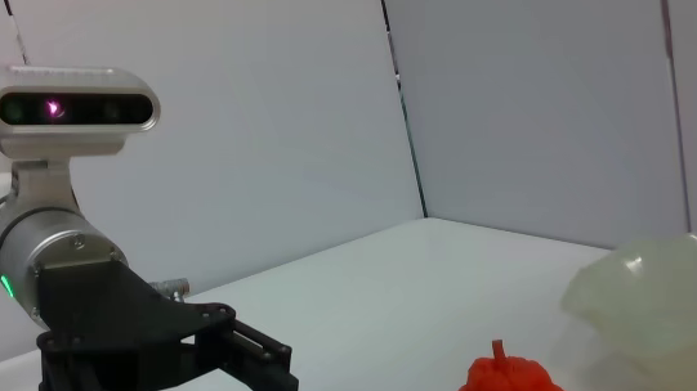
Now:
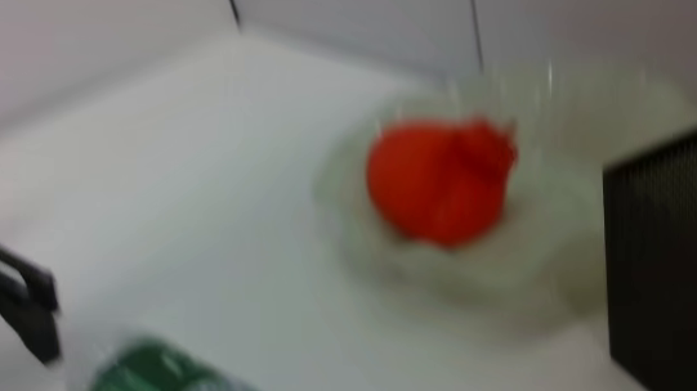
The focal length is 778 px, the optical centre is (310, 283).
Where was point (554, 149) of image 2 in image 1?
out of view
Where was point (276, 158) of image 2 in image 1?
[472, 317]
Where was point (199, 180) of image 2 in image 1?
[394, 334]
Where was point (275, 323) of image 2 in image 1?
out of view
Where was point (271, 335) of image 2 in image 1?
out of view
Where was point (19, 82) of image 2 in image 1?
[226, 259]
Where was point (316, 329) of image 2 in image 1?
out of view
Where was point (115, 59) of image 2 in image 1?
[310, 246]
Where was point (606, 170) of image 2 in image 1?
out of view
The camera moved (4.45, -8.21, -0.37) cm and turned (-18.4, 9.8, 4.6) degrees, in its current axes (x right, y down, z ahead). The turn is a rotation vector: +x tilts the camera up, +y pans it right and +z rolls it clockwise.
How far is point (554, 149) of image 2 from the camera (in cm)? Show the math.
Same point in image 1: out of view, so can't triangulate
Depth by eye ~ 50.8 cm
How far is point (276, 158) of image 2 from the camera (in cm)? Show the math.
Same point in image 1: (472, 317)
Lens distortion: small
With the camera's turn undone = (472, 317) rotated by (18.4, -9.8, -4.6) degrees = (331, 55)
Shift in y = 55 - 158 = -103 px
Pixels from centre = 55 - 283 = -228 px
Depth = (focal length * move down - pixels from centre * move ahead) / shift = (778 * (-8.21) - (-228) * (-0.37)) / (-103) = (-6387.38 - 84.36) / (-103) = -6471.74 / (-103) = 62.8 cm
